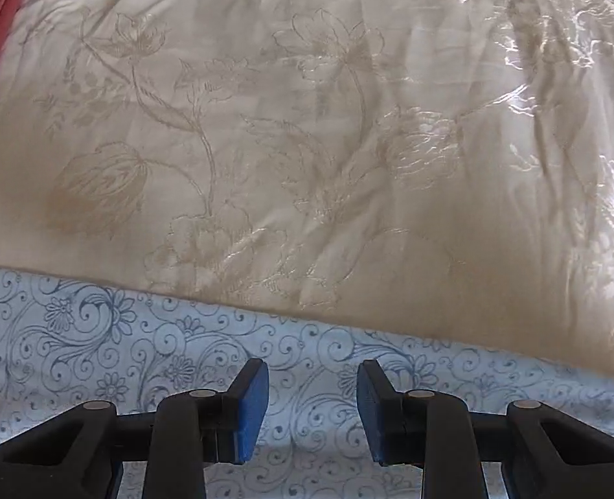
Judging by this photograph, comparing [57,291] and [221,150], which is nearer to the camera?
[57,291]

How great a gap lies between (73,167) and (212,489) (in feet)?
0.58

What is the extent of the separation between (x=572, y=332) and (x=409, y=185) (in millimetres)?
128

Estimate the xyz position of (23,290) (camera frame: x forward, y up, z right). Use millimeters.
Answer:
(212, -19, -142)

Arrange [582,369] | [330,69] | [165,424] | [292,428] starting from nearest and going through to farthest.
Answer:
[165,424] < [292,428] < [582,369] < [330,69]

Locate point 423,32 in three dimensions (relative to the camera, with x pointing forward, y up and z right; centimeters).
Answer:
(29.7, 14.7, 7.8)

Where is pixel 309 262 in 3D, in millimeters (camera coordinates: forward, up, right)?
(238, -6, 1)

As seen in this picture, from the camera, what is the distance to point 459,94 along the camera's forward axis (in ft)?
0.93

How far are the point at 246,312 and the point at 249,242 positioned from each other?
3.5 cm

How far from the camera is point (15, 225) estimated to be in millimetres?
222

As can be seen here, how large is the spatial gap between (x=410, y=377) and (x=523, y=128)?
175mm

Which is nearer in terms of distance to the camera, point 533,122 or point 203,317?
point 203,317

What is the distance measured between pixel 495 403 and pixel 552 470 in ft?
0.58

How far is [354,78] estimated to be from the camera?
27.6 cm

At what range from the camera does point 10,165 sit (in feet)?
0.77

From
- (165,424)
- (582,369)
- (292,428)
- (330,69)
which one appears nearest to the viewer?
(165,424)

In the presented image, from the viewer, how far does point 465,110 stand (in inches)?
11.01

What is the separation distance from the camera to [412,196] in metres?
0.26

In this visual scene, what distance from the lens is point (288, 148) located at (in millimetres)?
256

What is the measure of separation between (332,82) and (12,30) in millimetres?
228

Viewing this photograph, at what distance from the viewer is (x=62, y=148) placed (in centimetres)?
23.9

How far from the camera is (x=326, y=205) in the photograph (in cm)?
24.9

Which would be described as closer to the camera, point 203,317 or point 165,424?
point 165,424
